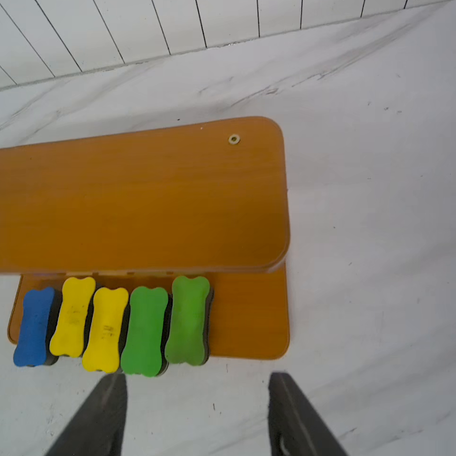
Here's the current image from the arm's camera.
the blue eraser @ (x=32, y=354) horizontal side vs hand	left
the green eraser @ (x=187, y=342) sideways distance from gripper	left by 0.9 cm
lens-to-blue eraser @ (x=32, y=354) distance	31.1 cm
end effector to the green eraser @ (x=187, y=342) axial	13.9 cm
